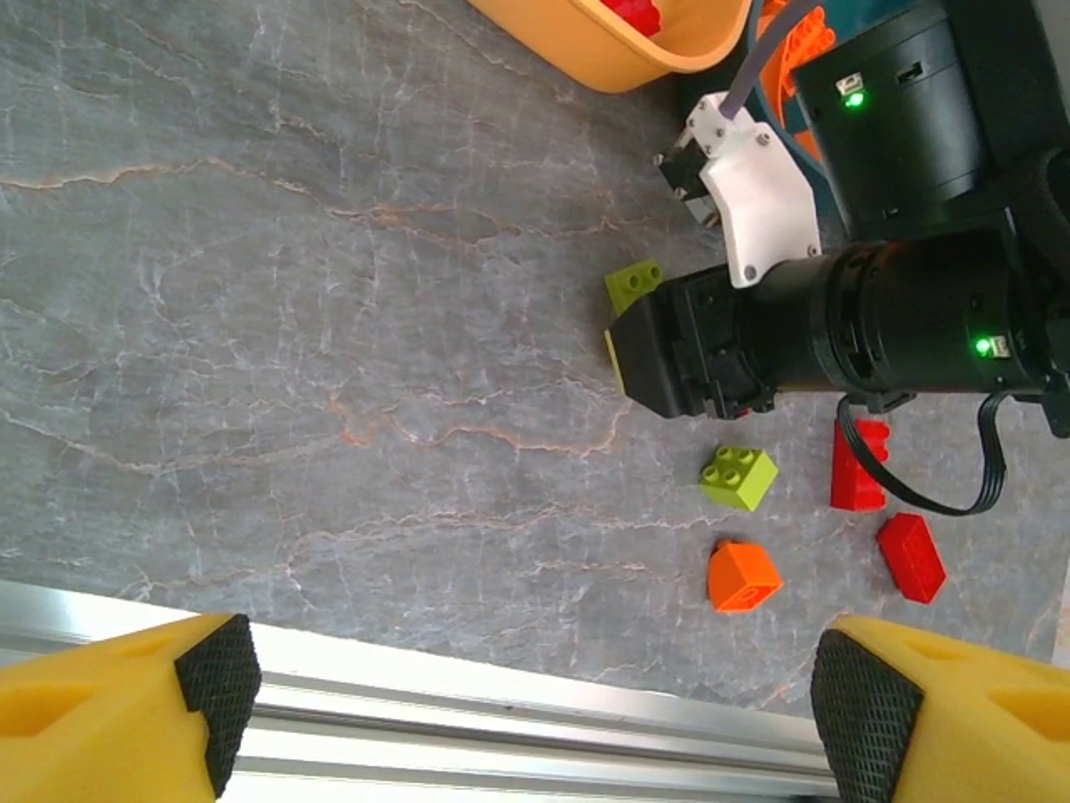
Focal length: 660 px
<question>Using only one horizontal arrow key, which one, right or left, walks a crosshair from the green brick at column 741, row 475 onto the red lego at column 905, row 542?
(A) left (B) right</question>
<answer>B</answer>
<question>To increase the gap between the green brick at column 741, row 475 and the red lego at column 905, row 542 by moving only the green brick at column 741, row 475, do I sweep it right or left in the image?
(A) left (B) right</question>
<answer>A</answer>
